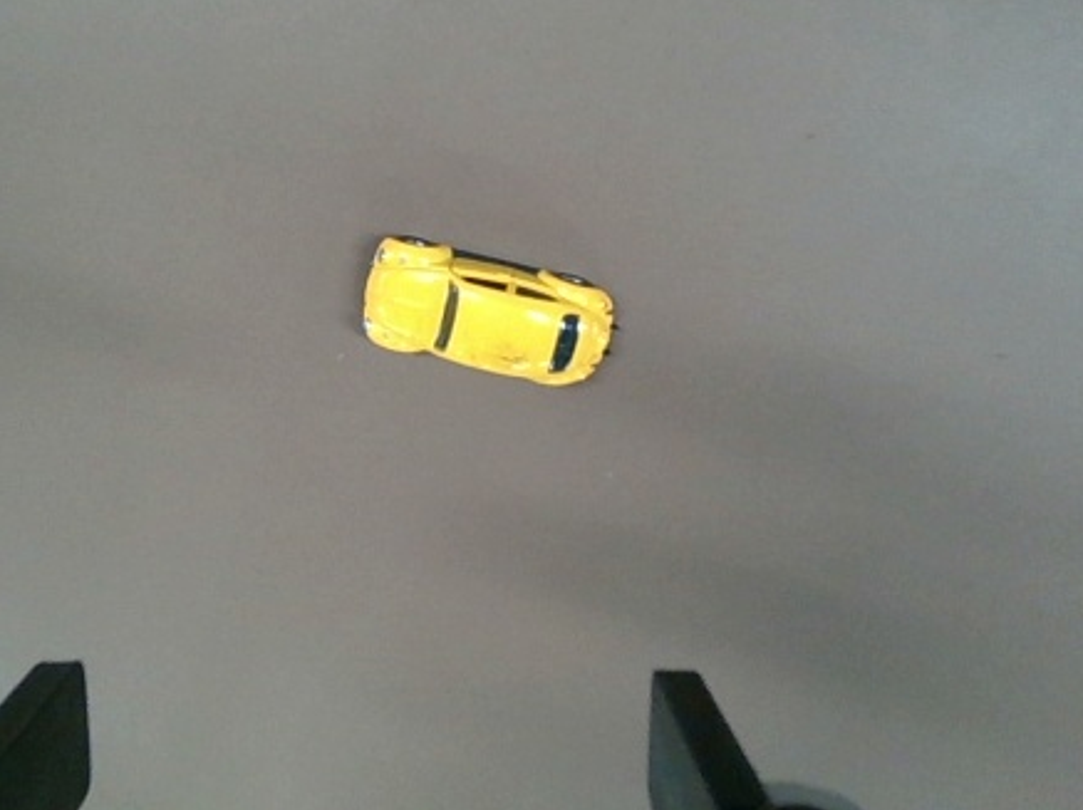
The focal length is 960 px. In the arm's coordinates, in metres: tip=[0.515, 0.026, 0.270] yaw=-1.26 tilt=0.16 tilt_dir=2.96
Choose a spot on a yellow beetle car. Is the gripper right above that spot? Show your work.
Yellow beetle car: at (474, 310)
Spot straight below the gripper: (451, 337)
Gap right in the picture ~ 0.009 m
Gap up in the picture ~ 0.012 m
Picture right, in the arm's axes = (cos(yaw), sin(yaw)) = (cos(-1.26), sin(-1.26)) = (0.306, -0.952)
Picture up, in the arm's axes = (-sin(yaw), cos(yaw)) = (0.952, 0.306)
Move = gap right * picture right + gap up * picture up = 0.009 * (0.306, -0.952) + 0.012 * (0.952, 0.306) = (0.014, -0.005) m
Goal = tip + move = (0.515, 0.026) + (0.014, -0.005) = (0.529, 0.021) m
Length of the move = sqrt(0.014**2 + (-0.005)**2) = 0.015 m
Lined up (within 0.02 m)? 0.015 < 0.02, so yes
